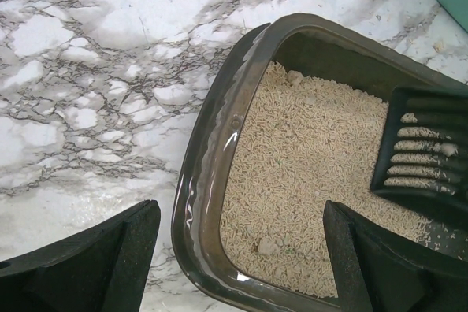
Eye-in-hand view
Projected onto the approach axis, the distance from the fingertips to the litter box at (307, 43) comes to 16.9 cm.
The separation between the fingertips and the beige litter at (309, 143) measures 19.8 cm.
Moving straight along its axis, the tool tip reaches the level of the black slotted scoop at (440, 165) after 15.3 cm.
Measured sideways from the fingers, the position of the litter box at (307, 43) is 5.2 cm to the right.
